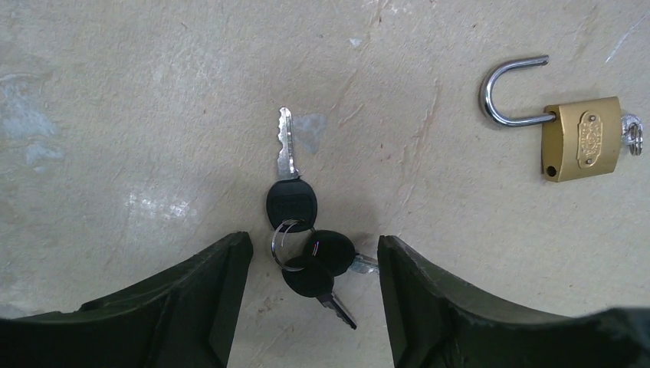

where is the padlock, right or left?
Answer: right
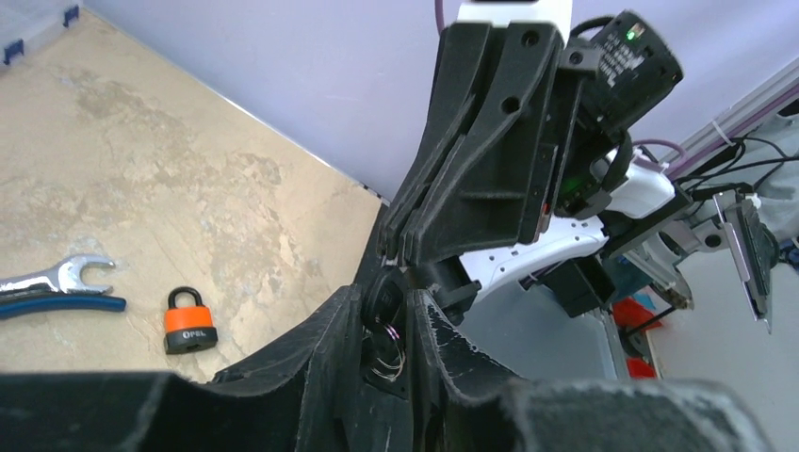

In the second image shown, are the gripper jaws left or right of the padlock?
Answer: right
